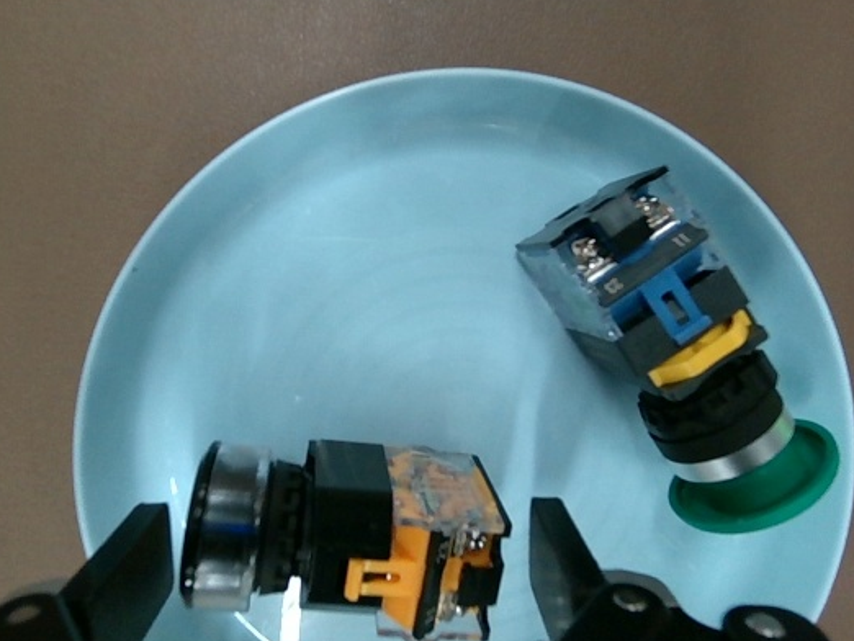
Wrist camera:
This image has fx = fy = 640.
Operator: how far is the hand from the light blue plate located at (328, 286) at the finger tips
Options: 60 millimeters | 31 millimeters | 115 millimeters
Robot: 60 millimeters
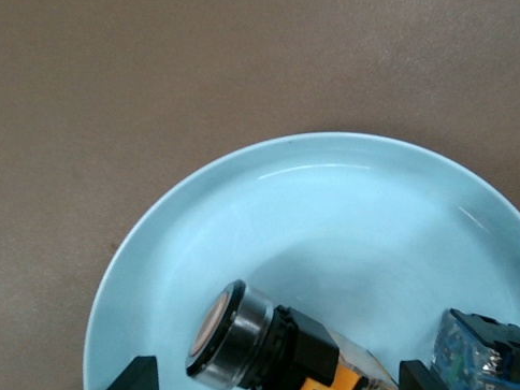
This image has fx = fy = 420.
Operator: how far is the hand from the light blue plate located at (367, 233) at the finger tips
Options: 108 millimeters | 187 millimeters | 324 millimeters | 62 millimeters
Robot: 62 millimeters
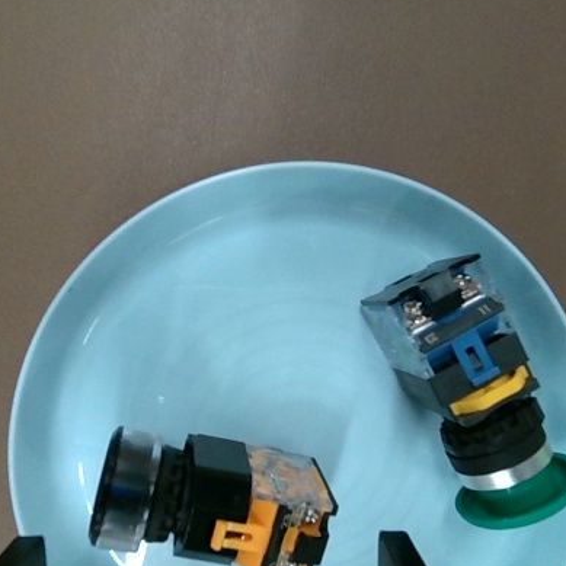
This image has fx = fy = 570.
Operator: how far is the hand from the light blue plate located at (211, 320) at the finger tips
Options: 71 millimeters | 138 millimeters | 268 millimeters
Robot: 71 millimeters
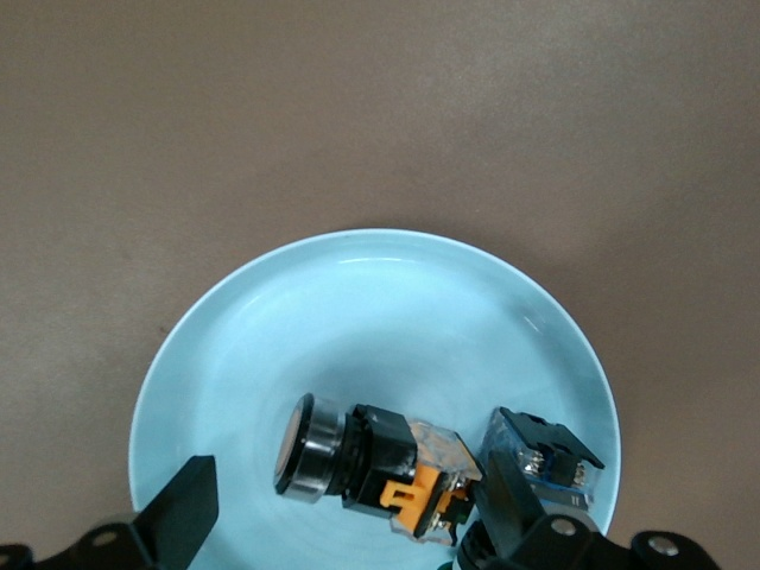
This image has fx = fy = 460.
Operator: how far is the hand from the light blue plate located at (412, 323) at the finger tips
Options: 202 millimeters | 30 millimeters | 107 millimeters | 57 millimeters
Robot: 57 millimeters
